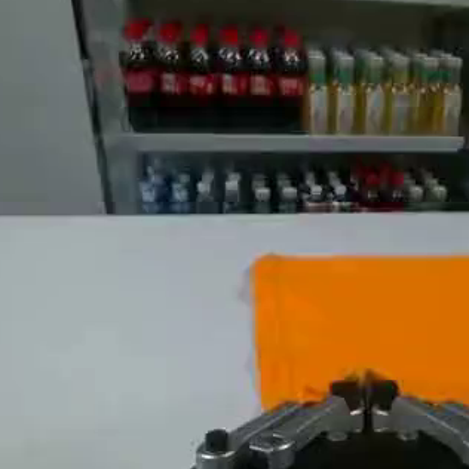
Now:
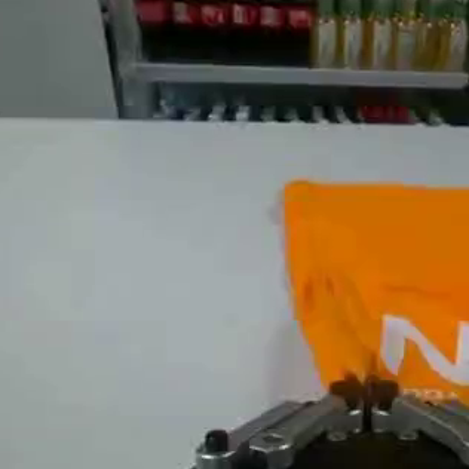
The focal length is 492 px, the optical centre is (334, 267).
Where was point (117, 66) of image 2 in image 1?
[102, 138]
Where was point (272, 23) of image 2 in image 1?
[262, 91]
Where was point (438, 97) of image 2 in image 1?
[434, 159]
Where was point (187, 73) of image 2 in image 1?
[175, 143]
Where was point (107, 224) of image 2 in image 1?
[64, 373]
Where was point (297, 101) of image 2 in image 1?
[290, 166]
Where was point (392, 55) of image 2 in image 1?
[386, 120]
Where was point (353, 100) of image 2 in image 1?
[347, 164]
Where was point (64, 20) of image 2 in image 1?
[52, 87]
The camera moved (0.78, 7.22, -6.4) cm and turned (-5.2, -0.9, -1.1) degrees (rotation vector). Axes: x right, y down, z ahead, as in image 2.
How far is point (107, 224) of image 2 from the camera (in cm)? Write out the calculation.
Same point in image 1: (64, 373)
Lens distortion: small
With the camera's turn undone = (64, 373) rotated by (5.2, 0.9, 1.1) degrees = (76, 321)
Disparity in y = 321 - 224 = 97 px
Pixels from centre = 321 - 267 = 54 px
Depth = (focal length × move down - pixels from centre × move ahead) / disparity = (492 × 7.22 - 54 × (-6.4)) / 97 = (3552.24 - (-345.6)) / 97 = 3897.84 / 97 = 40.2 cm
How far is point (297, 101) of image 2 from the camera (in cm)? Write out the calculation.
Same point in image 1: (290, 166)
Lens distortion: small
With the camera's turn undone = (290, 166) rotated by (5.2, 0.9, 1.1) degrees = (299, 118)
Disparity in y = 118 - 101 = 17 px
Pixels from centre = 118 - 267 = -149 px
Depth = (focal length × move down - pixels from centre × move ahead) / disparity = (492 × 7.22 - (-149) × (-6.4)) / 17 = (3552.24 - 953.6) / 17 = 2598.64 / 17 = 152.9 cm
